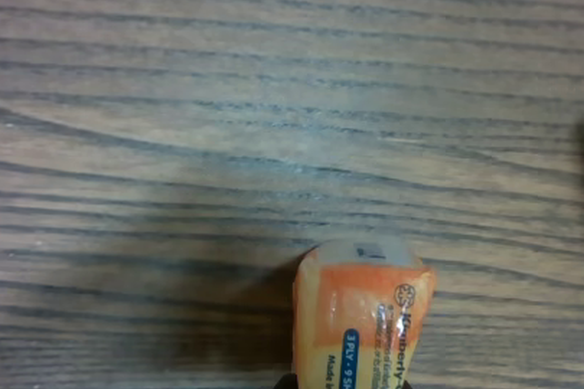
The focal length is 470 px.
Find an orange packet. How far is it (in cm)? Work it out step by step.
Location: (364, 281)
Edge pixels: (294, 363), (408, 363)
Apparent size = 408 − 294 = 114 px
True size ≈ 1.9 cm
Distance = focal length × true size ÷ apparent size = 470 × 1.9 ÷ 114 = 7.8 cm
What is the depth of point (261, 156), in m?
0.132
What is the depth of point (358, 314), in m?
0.074
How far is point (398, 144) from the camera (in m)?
0.142
